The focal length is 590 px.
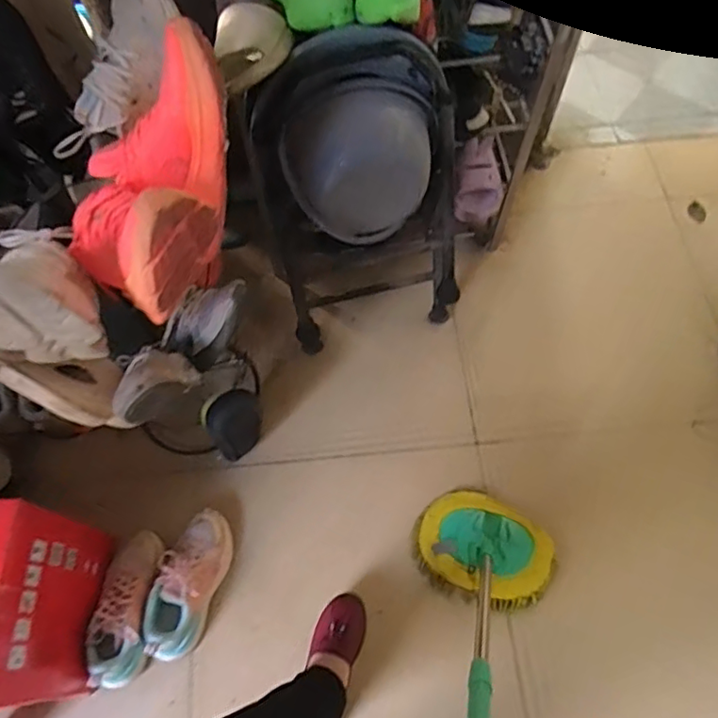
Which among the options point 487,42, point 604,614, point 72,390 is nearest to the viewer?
point 72,390

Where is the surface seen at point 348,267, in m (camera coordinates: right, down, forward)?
(-0.021, -0.178, 1.146)

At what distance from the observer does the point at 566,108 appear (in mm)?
1516

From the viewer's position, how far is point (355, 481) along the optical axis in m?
1.17

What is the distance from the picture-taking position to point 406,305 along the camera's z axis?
4.329 feet

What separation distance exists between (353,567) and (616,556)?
0.52 metres

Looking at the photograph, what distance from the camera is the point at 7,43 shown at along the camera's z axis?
0.70 metres

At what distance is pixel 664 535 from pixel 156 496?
1.00 m

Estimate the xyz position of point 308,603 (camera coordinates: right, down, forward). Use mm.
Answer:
(-94, 455, 1098)

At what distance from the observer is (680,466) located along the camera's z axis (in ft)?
3.92

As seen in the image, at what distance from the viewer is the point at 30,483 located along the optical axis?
116.5cm

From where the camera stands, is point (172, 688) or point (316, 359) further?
point (316, 359)

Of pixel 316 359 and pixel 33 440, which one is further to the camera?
pixel 316 359

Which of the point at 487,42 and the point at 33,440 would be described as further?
the point at 33,440

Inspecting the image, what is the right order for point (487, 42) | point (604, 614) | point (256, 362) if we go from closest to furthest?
point (487, 42)
point (604, 614)
point (256, 362)

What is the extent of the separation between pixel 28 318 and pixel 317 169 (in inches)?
19.98

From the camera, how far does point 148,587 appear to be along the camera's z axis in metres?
1.04

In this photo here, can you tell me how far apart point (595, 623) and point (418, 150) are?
918mm

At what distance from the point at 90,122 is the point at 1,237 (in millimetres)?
179

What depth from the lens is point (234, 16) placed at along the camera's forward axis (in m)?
0.81

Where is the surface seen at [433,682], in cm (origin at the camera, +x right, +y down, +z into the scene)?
(13.0, 56.3, 102.7)

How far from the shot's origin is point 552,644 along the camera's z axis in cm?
106.6

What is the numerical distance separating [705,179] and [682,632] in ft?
3.40
